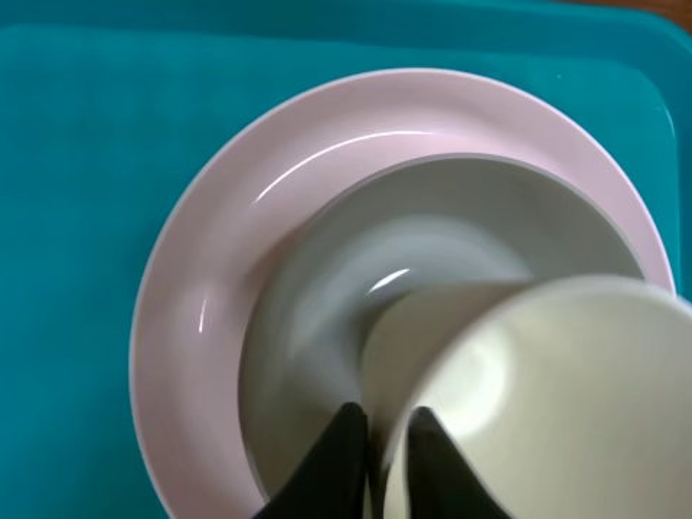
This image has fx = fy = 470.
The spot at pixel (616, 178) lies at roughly 16.0 centimeters from the camera.
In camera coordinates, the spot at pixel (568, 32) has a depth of 17.3 centimeters.
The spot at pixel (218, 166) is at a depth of 14.6 centimeters.
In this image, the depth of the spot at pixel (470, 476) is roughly 6.4 centimeters.
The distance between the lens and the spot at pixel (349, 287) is 14.9 centimeters.
